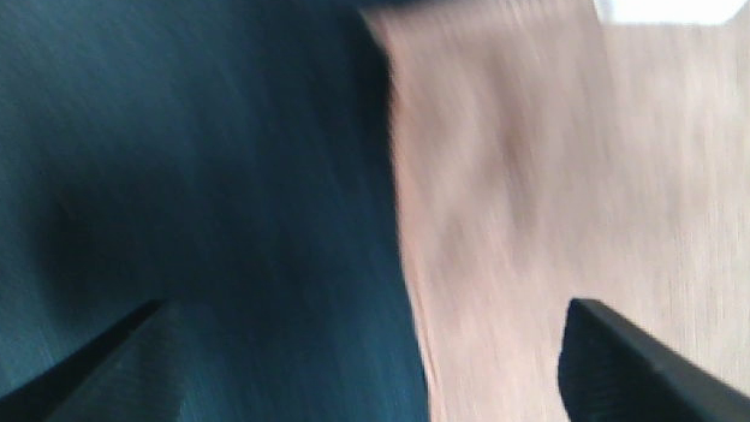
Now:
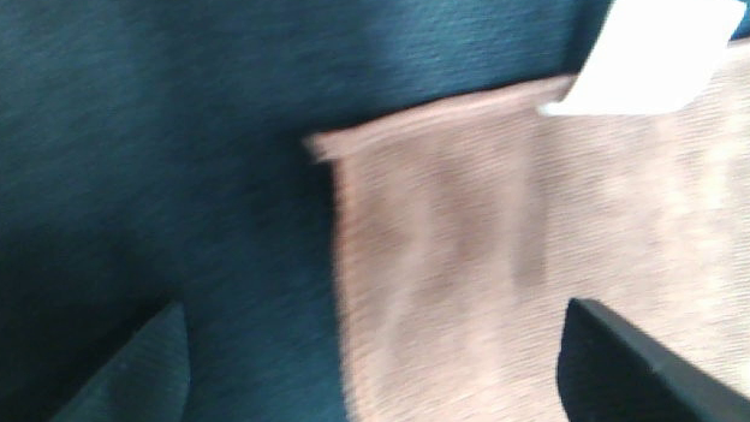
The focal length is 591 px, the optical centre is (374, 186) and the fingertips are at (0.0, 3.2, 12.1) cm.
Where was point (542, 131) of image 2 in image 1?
[589, 27]
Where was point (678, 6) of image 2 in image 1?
out of view
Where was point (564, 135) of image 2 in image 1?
[611, 34]
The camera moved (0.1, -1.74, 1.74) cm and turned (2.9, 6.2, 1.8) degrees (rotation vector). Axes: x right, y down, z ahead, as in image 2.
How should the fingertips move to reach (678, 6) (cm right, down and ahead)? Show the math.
Same point in image 1: out of view, so can't triangulate
Estimated depth ≈ 11.7 cm
Right of the camera = (x - centre x) × depth / focal length = (678 - 374) × 11.7 / 591 = 6.0 cm
Down from the camera = (y - centre y) × depth / focal length = (6 - 186) × 11.7 / 591 = -3.6 cm
Offset = (right, down, depth) - fingertips = (6.0, -3.6, 11.7) - (0.0, 3.2, 12.1) = (6.0, -6.8, -0.4) cm
Between the fingers? no
